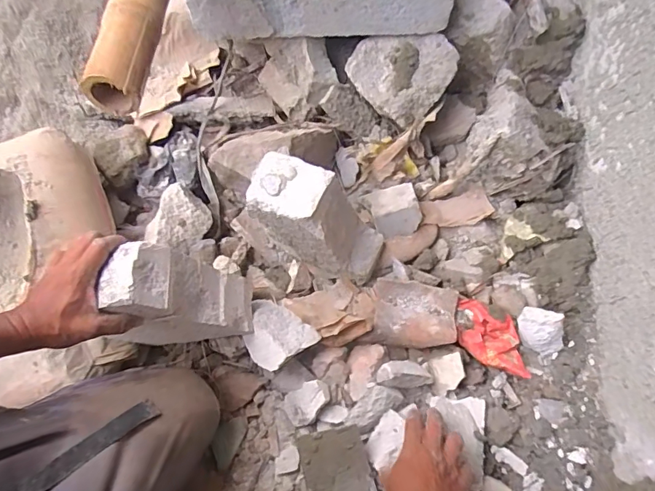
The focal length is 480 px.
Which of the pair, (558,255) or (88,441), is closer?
(88,441)

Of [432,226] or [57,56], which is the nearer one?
[432,226]

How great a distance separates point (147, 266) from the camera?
1.713 feet

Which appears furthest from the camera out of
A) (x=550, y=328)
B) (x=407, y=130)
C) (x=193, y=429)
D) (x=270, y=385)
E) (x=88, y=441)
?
(x=407, y=130)

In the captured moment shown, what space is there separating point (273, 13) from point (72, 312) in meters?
0.508

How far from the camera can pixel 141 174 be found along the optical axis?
31.56 inches

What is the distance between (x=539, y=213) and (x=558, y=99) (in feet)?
0.676

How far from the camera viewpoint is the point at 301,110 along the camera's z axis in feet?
2.547

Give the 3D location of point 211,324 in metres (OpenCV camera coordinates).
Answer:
(-0.147, 0.101, 0.602)

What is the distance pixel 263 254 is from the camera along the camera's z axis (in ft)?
2.509

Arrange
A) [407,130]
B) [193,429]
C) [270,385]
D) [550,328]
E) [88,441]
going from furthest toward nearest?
[407,130]
[270,385]
[550,328]
[193,429]
[88,441]

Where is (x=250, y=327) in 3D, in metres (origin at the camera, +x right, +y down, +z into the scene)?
(-0.106, 0.113, 0.653)

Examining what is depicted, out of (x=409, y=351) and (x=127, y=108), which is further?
(x=409, y=351)

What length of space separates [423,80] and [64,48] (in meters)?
0.605

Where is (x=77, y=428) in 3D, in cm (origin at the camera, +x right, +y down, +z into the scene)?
(-25.9, 19.0, 49.3)

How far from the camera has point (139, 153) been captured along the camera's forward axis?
0.795 meters

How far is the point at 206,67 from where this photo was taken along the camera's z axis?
847 millimetres

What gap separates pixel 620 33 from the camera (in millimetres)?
663

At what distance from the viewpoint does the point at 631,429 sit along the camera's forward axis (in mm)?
575

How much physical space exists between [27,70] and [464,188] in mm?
768

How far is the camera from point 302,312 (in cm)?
69.3

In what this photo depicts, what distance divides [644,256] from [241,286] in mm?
508

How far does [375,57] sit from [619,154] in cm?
37.8
